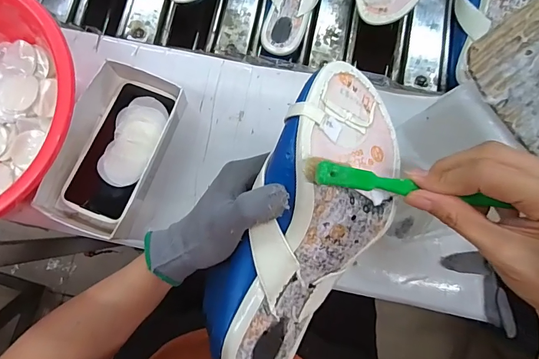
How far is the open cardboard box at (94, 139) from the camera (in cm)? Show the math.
Endpoints: (145, 72), (74, 228)
True span ≈ 20.1 cm
Span in pixels = sqrt((145 - 74)^2 + (228 - 72)^2) = 171 px
Focal length ≈ 390 px
Depth = focal length * true span / span in pixels = 390 * 20.1 / 171 = 45.8 cm
